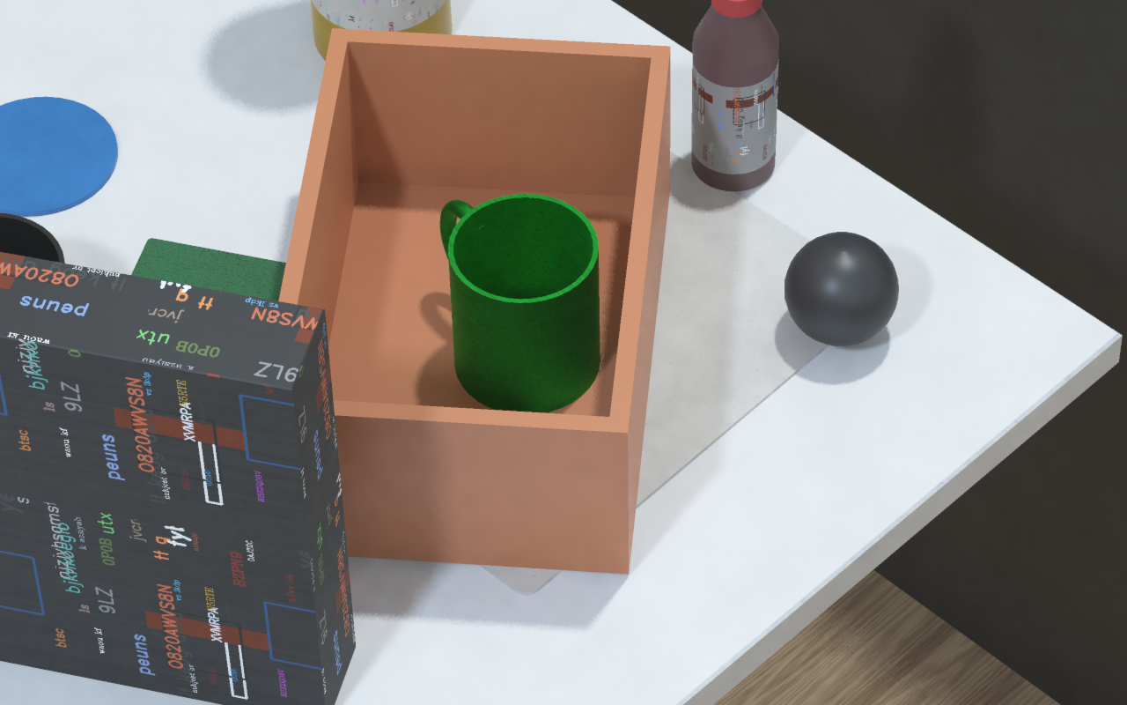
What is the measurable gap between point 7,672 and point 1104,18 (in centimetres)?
88.9

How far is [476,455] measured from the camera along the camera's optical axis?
2112 millimetres

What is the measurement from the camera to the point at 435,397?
226.1 centimetres

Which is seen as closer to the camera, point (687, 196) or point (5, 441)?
point (5, 441)

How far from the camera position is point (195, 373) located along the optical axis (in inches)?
75.50

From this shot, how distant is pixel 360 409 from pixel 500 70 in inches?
11.34

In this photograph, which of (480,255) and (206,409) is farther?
(480,255)

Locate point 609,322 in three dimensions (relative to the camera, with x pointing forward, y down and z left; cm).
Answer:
(229.9, -1.8, -2.7)

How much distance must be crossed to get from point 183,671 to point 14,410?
0.207m

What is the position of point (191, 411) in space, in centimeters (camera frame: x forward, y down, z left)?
(194.0, 2.9, 18.5)

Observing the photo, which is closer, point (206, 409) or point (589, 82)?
point (206, 409)

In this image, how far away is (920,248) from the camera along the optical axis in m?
2.342

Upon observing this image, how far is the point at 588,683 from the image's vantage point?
2.128 m

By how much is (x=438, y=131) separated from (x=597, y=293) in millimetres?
180

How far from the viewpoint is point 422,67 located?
230.3 centimetres

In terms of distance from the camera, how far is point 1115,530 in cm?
290.7

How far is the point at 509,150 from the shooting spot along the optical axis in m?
2.348

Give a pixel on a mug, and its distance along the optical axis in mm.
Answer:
[523, 334], 2200 mm
